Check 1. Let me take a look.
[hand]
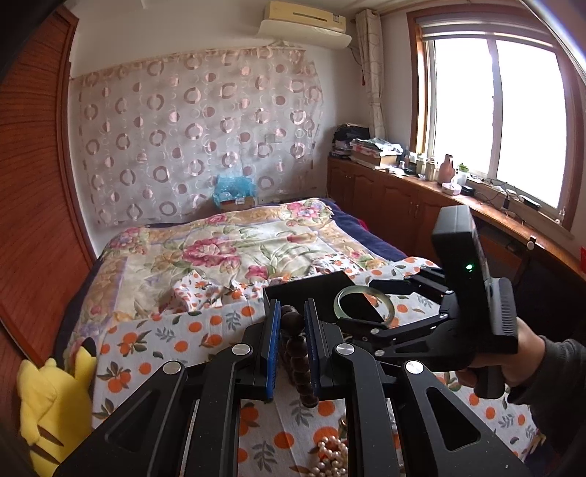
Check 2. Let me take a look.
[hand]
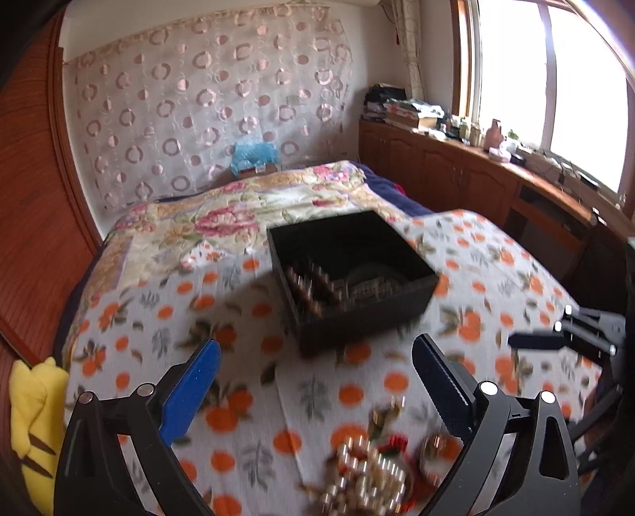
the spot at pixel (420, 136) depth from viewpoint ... 138.7 centimetres
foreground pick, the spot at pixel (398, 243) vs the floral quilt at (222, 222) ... the spot at pixel (398, 243)
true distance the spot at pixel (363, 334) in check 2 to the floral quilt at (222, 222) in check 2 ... 91.1 centimetres
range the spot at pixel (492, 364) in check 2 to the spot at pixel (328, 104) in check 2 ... 212.7 centimetres
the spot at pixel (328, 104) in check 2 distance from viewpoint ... 170.4 centimetres
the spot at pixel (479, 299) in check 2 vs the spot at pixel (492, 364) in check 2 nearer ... the spot at pixel (492, 364) in check 2
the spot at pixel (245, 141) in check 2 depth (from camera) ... 171.3 centimetres
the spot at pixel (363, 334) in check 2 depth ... 20.4 centimetres
